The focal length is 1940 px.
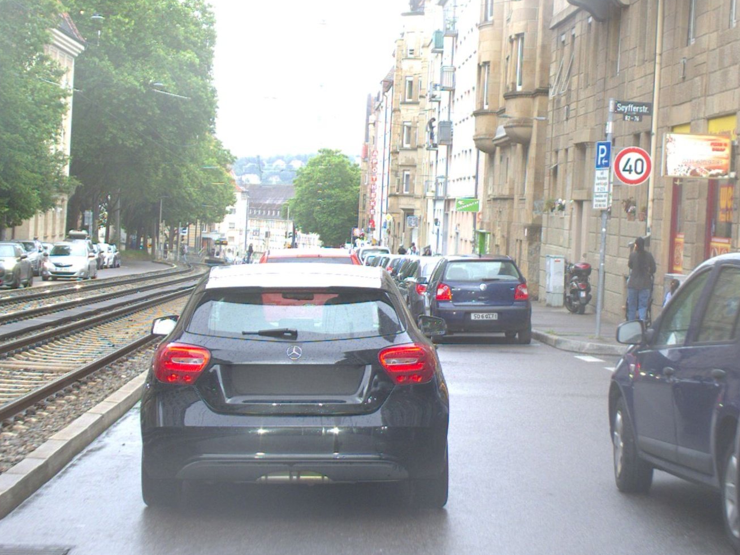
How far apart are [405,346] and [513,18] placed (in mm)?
63355

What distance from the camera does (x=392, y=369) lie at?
413 inches

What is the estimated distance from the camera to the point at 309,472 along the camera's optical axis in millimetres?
10380

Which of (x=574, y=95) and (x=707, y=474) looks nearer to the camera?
(x=707, y=474)

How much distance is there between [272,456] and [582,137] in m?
42.7

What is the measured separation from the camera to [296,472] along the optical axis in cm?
1041

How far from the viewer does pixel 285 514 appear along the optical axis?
10.5 meters

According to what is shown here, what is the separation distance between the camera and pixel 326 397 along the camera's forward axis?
10.4 meters

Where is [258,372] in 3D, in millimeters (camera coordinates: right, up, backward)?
(-604, -510, -10470)

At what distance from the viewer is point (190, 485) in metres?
10.4

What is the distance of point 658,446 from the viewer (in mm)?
11682

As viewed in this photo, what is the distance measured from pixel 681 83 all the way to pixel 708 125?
2.92 meters

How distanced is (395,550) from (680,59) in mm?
29103

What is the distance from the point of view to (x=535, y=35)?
6151 cm

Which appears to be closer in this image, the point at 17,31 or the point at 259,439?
the point at 259,439

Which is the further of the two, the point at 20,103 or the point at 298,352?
the point at 20,103

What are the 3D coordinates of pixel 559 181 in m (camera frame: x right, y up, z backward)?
(5.84, 2.92, -59.56)

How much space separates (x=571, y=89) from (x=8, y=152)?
84.6ft

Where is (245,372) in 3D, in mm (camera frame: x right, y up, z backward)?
(-677, -510, -10484)

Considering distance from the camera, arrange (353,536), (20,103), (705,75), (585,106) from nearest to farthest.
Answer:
(353,536) → (705,75) → (585,106) → (20,103)

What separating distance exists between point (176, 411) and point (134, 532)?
26.8 inches

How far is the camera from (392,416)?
1049 centimetres

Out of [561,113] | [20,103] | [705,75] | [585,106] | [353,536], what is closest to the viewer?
[353,536]
